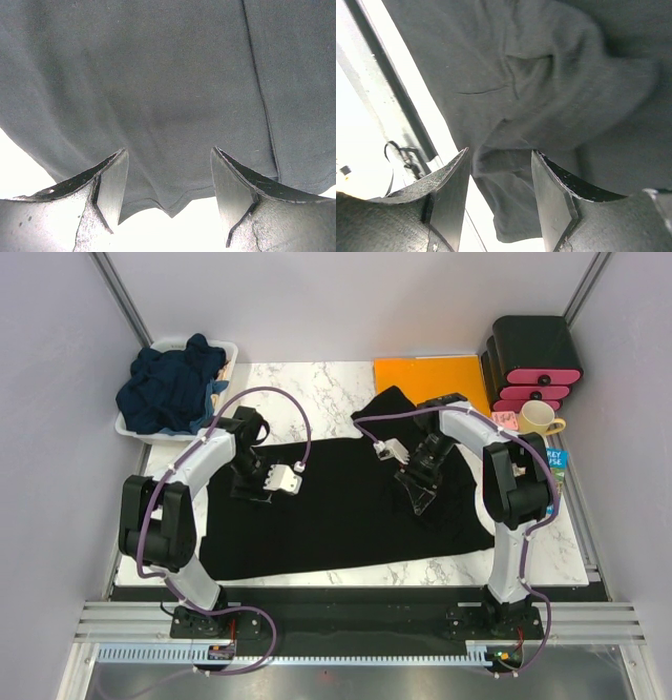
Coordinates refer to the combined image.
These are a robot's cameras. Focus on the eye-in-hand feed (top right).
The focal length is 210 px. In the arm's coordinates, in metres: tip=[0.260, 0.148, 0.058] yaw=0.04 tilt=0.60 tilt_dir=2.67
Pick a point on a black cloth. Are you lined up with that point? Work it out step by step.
Black cloth: pixel (509, 210)
Where the gripper would land if lowered vertically: (522, 131)
Offset right in the image ≈ -0.013 m
Offset up in the image ≈ -0.128 m
Image right, in the arm's axes = (cos(yaw), sin(yaw)) = (cos(0.04), sin(0.04)) = (0.999, 0.040)
Image up, in the arm's axes = (-sin(yaw), cos(yaw)) = (-0.040, 0.999)
Move = offset right * image right + offset up * image up = -0.013 * (0.999, 0.040) + (-0.128) * (-0.040, 0.999) = (-0.008, -0.128) m
Goal = tip + move = (0.260, 0.148) + (-0.008, -0.128) = (0.252, 0.020) m
Length of the move = sqrt((-0.008)^2 + (-0.128)^2) = 0.128 m
Lined up (within 0.02 m)? 0.128 >= 0.02, so no
